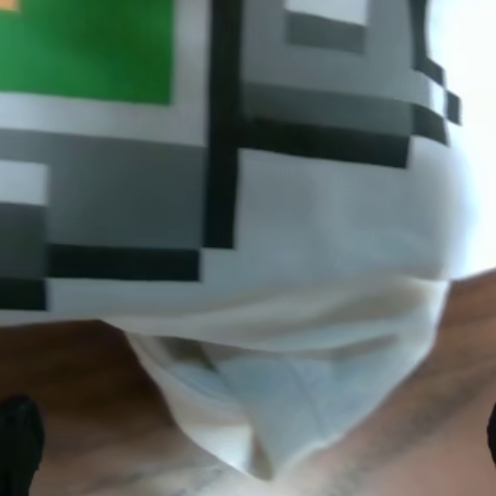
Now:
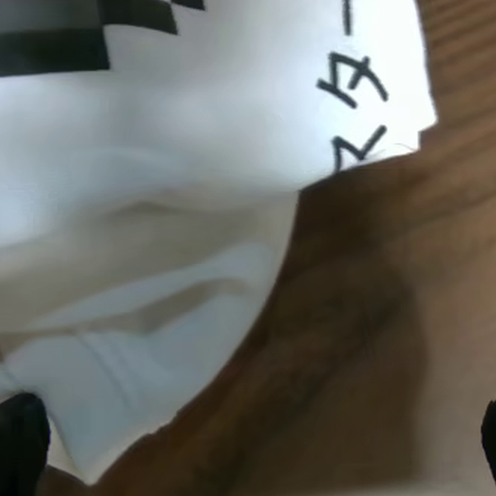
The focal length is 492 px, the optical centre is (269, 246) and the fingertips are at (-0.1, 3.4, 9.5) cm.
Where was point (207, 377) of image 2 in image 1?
[373, 405]
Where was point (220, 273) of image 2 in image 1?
[406, 327]
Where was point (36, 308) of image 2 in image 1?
[266, 333]
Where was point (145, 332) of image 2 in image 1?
[335, 362]
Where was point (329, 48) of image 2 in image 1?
out of view
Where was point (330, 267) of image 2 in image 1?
[462, 328]
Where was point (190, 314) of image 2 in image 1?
[373, 354]
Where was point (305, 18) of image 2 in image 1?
out of view
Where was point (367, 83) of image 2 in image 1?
out of view
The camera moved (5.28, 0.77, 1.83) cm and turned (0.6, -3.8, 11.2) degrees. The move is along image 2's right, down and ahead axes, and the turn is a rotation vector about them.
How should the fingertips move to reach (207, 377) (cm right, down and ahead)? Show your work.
Same point in image 1: (373, 405)
Lens distortion: small
Corrected for the turn = (373, 405) rotated by (-0.6, 3.8, -11.2) degrees = (438, 387)
Disparity in x = 438 - 207 = 231 px
Pixels from centre = 438 - 269 = 169 px
Depth = (focal length * move right - pixels from centre * move ahead) / disparity = (492 * 5.28 - 169 * 1.83) / 231 = (2597.76 - 309.27) / 231 = 2288.49 / 231 = 9.9 cm
Right of the camera = (x - centre x) * depth / focal length = (207 - 269) * 9.9 / 492 = -1.2 cm
Down from the camera = (y - centre y) * depth / focal length = (377 - 246) * 9.9 / 492 = 2.6 cm
From the fingertips = (right, down, depth) - fingertips = (-1.2, 2.6, 9.9) - (-0.1, 3.4, 9.5) = (-1.1, -0.8, 0.4) cm
Between the fingers? maybe
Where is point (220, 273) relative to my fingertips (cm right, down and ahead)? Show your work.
Same point in image 1: (406, 327)
Lens distortion: small
Corrected for the turn = (406, 327) rotated by (-0.6, 3.8, -11.2) degrees = (456, 302)
Disparity in x = 456 - 220 = 236 px
Pixels from centre = 456 - 269 = 187 px
Depth = (focal length * move right - pixels from centre * move ahead) / disparity = (492 * 5.28 - 187 * 1.83) / 236 = (2597.76 - 342.21) / 236 = 2255.55 / 236 = 9.6 cm
Right of the camera = (x - centre x) * depth / focal length = (220 - 269) * 9.6 / 492 = -1.0 cm
Down from the camera = (y - centre y) * depth / focal length = (273 - 246) * 9.6 / 492 = 0.5 cm
From the fingertips = (right, down, depth) - fingertips = (-1.0, 0.5, 9.6) - (-0.1, 3.4, 9.5) = (-0.9, -2.9, 0.1) cm
Between the fingers? no
